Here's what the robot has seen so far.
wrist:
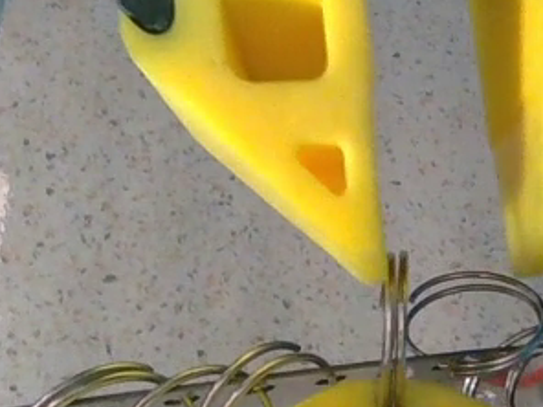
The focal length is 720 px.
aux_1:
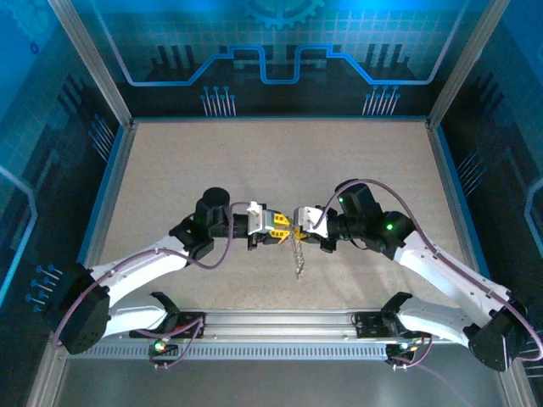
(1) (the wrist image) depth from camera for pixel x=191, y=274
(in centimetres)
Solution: ~31.3 centimetres.
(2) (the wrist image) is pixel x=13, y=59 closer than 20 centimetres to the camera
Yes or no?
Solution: No.
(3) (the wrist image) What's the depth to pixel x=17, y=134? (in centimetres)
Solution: ~33.4 centimetres.
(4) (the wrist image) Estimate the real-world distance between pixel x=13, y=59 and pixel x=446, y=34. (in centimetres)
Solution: ~21.4 centimetres.
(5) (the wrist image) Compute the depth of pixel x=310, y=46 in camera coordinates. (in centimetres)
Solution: ~8.3 centimetres.
